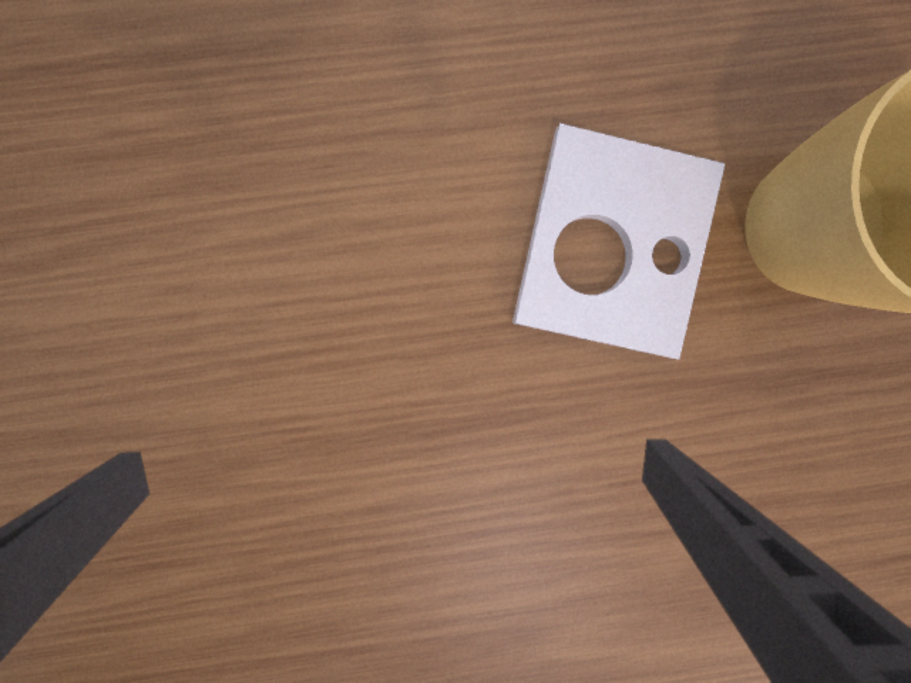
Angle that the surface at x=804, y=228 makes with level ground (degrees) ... 83
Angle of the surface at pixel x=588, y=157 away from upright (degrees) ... 90
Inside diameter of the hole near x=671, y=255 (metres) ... 0.022
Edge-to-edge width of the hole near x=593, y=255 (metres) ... 0.046
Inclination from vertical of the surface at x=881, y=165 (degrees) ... 13
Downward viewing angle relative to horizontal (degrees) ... 87
